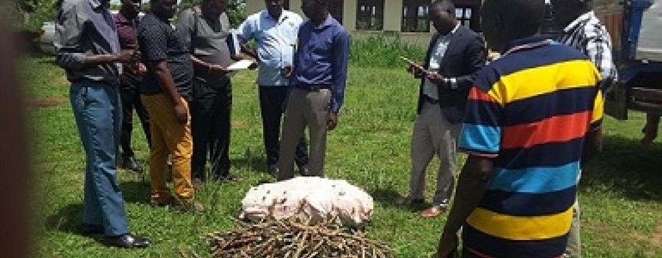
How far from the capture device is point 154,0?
4.80m

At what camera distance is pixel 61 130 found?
26.3 ft

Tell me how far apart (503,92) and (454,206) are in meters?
0.49

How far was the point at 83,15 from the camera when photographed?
12.7ft

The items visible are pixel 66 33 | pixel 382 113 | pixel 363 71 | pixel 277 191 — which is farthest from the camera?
pixel 363 71

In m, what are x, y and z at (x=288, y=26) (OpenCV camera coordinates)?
(-0.42, -1.01, 6.50)

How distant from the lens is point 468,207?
7.97ft

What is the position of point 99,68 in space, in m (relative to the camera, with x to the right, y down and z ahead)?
(-1.39, -0.36, 3.96)

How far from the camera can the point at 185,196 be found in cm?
500

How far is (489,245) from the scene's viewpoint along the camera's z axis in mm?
2504

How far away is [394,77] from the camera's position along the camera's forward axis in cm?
1591

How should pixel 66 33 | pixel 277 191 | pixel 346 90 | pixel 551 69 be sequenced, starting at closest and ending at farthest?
pixel 551 69 < pixel 66 33 < pixel 277 191 < pixel 346 90

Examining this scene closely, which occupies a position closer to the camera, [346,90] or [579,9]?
[579,9]

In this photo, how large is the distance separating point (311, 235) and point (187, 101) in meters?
1.81

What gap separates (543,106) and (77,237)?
3.33 meters

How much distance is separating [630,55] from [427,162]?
253 centimetres

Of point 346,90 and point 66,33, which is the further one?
point 346,90

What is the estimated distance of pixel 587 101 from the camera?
243 cm

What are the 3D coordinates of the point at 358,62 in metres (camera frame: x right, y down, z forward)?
(0.80, -1.93, 19.17)

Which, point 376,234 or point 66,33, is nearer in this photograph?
point 66,33

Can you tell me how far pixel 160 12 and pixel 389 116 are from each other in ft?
18.7

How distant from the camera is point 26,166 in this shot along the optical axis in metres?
0.54

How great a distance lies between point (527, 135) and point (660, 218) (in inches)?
152
